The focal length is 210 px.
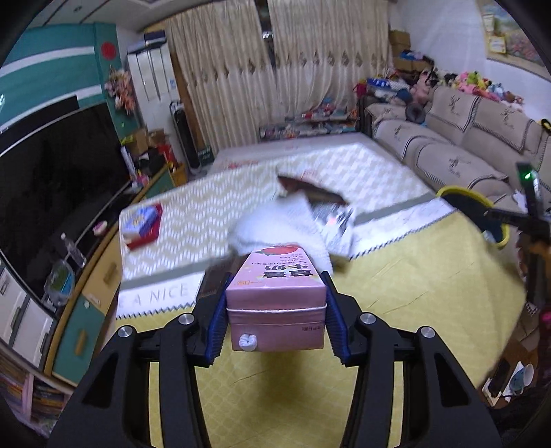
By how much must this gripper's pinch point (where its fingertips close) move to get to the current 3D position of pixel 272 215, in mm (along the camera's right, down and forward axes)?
(0, -49, 127)

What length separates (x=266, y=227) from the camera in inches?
9.68

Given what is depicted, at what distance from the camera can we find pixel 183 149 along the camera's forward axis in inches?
84.69

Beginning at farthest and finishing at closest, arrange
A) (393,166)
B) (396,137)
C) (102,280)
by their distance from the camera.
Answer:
(396,137)
(102,280)
(393,166)

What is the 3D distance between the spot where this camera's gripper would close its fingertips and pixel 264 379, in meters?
0.11

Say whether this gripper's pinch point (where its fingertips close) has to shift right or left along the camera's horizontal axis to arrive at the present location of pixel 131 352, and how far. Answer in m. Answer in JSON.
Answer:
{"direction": "left", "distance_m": 0.049}

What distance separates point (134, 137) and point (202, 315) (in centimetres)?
206.1

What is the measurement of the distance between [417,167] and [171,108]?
238.6 centimetres

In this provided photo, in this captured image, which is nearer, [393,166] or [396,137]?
[393,166]

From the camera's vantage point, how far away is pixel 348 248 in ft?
0.75

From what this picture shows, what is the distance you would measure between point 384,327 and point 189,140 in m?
2.48

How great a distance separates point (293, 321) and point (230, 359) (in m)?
0.14

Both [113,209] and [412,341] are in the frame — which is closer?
[412,341]

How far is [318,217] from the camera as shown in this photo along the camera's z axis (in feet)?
0.84

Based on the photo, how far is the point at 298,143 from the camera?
219.6 cm

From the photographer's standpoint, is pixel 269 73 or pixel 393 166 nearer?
pixel 393 166

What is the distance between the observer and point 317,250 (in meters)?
0.22

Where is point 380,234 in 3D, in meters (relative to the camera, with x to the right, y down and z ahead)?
(0.153, 0.011, 0.277)

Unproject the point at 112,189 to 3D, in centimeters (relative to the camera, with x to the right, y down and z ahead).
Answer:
(-134.6, -31.5, 138.1)

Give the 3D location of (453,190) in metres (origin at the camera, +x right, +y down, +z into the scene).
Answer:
(0.478, -0.097, 0.407)

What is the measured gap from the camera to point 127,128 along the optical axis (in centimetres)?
174.9

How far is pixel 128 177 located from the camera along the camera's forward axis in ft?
5.13

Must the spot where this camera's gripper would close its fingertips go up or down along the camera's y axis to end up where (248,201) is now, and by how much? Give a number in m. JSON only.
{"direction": "up", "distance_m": 0.083}

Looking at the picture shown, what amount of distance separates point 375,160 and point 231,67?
2583 mm

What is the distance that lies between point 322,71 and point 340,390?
2.99 m

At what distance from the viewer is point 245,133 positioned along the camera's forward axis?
8.589ft

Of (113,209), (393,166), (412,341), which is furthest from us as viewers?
(113,209)
